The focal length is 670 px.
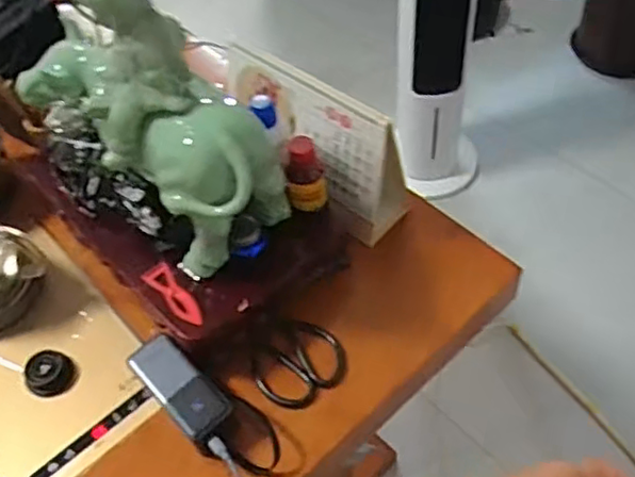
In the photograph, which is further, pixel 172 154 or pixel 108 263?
pixel 108 263

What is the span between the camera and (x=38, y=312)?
2.814ft

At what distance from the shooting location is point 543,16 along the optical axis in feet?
7.03

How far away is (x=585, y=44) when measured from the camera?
2110mm

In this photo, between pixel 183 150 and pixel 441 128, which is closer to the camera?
pixel 183 150

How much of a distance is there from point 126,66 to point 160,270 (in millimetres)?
242

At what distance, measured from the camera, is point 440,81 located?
1.59 meters

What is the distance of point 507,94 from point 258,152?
1751 mm

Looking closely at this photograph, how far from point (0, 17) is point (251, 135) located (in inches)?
17.97

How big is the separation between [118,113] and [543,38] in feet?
6.02

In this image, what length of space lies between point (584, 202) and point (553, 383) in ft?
1.85

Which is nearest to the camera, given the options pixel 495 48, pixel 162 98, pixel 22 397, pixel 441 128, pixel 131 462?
pixel 162 98

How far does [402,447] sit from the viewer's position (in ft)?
4.77

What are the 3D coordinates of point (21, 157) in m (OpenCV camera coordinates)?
(-0.426, -0.118, 0.965)

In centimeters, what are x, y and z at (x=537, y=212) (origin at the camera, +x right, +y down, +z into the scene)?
(59.4, -7.0, 180.5)

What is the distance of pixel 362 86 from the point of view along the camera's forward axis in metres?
2.26

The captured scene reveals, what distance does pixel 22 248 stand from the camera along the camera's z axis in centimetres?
82.6

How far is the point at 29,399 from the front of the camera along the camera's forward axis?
0.81 metres

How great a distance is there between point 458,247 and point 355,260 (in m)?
0.13

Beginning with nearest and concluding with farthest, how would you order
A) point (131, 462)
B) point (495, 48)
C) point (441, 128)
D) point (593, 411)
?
point (131, 462)
point (593, 411)
point (441, 128)
point (495, 48)

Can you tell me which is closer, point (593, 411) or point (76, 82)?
point (76, 82)

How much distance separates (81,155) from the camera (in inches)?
30.08

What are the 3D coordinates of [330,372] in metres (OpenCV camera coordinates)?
(0.015, 0.151, 0.755)
